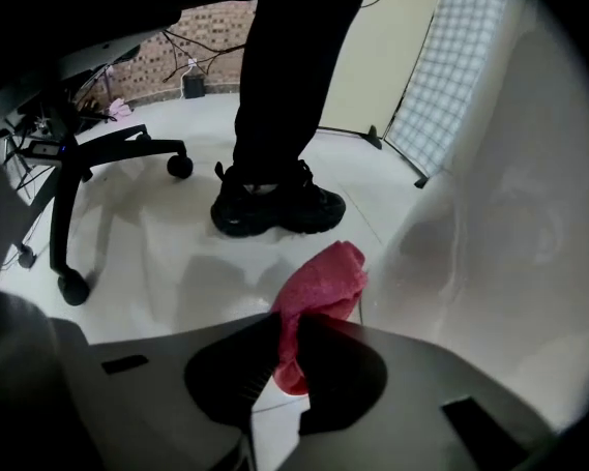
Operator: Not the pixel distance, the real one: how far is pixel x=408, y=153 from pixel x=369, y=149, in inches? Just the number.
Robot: 9
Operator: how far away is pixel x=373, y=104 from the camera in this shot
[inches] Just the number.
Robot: 26
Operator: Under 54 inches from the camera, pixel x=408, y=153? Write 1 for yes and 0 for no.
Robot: 1
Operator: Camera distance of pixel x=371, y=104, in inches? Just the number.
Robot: 26
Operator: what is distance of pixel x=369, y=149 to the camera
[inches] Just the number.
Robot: 28
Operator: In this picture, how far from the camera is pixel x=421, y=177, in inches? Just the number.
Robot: 26
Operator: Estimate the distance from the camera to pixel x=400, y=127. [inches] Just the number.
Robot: 28
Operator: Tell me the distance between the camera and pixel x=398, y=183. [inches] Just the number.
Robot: 22
